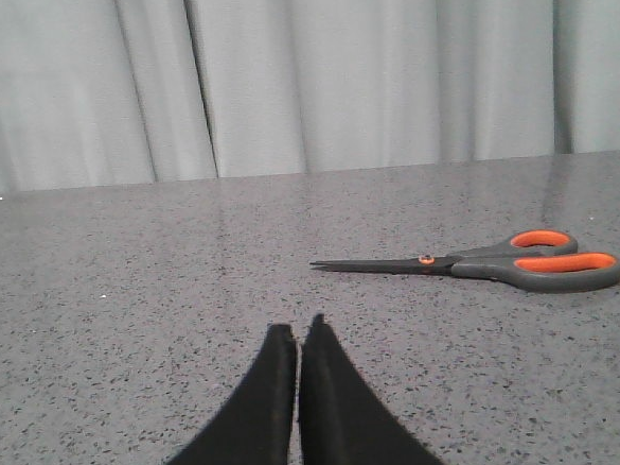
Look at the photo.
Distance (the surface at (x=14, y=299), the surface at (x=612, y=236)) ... 44cm
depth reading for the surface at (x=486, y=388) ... 25cm
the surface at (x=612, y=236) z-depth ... 40cm
